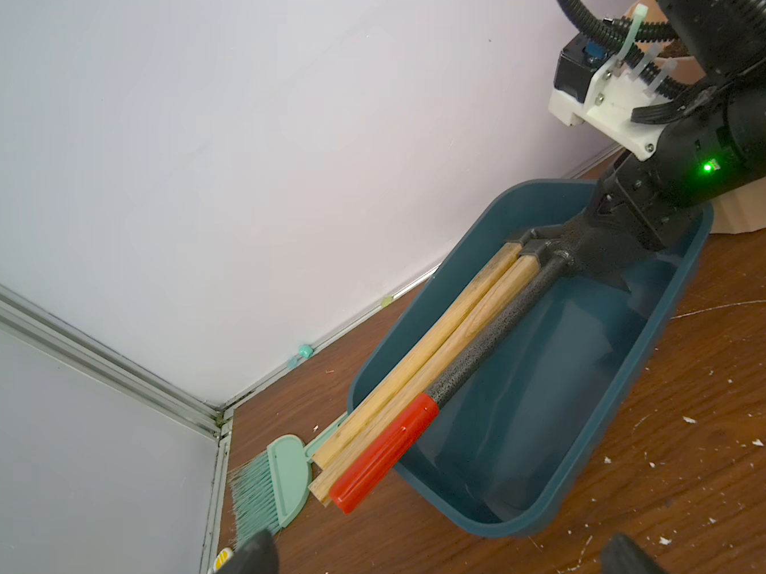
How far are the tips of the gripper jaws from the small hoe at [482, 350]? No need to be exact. The fingertips are 11 inches from the small hoe at [482, 350].
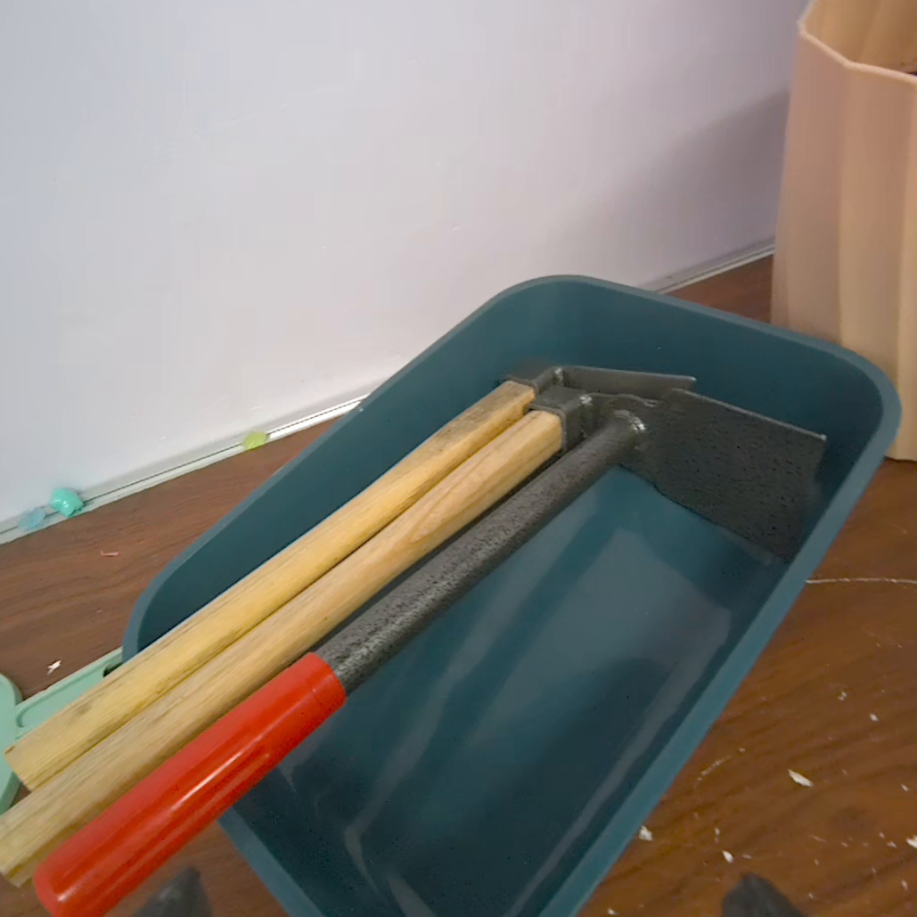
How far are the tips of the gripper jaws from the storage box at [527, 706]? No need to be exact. The fingertips are 8 inches from the storage box at [527, 706].
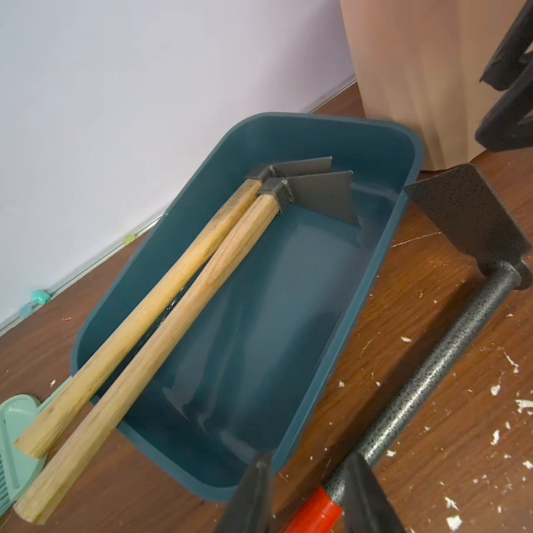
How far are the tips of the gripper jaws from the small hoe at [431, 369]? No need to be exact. The fingertips are 7 inches from the small hoe at [431, 369].
